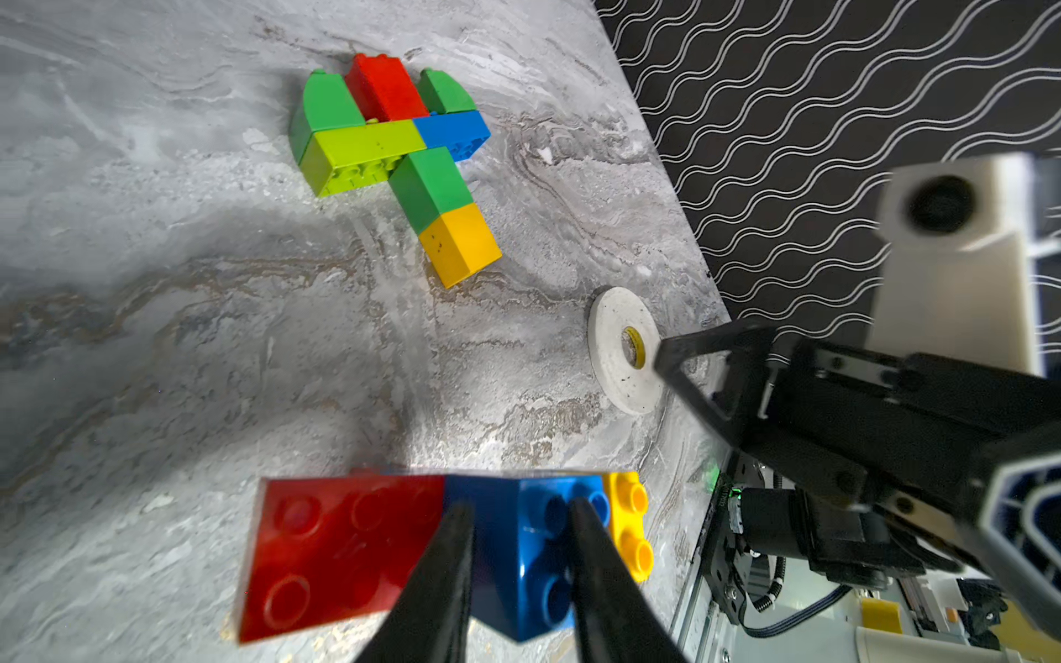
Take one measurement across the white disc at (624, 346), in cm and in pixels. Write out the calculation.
Actual size ≈ 11.9 cm
Edges: (621, 286), (628, 413)
Size in the image = √((628 - 621)² + (413 - 286)²) = 127 px
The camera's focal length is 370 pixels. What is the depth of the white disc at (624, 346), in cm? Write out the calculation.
Distance = focal length × actual size / size in the image = 370 × 11.9 / 127 = 34.7 cm
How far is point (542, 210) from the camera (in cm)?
34.6
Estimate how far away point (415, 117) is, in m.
0.231
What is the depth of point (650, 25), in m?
0.580
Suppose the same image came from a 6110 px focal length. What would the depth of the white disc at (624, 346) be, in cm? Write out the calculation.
Distance = focal length × actual size / size in the image = 6110 × 11.9 / 127 = 572.5 cm
